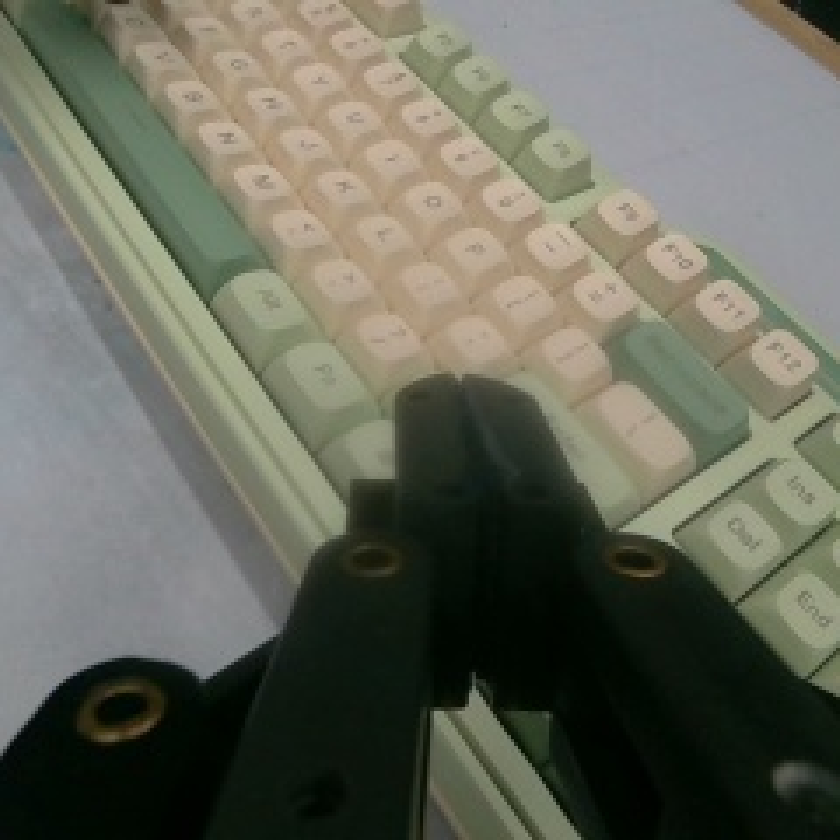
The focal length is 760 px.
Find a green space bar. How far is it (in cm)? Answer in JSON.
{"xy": [211, 243], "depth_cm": 17.8}
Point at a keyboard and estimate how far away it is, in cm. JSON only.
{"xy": [355, 225], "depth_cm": 19.1}
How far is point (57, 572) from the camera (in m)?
0.154
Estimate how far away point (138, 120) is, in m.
0.197
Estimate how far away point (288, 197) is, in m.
0.192
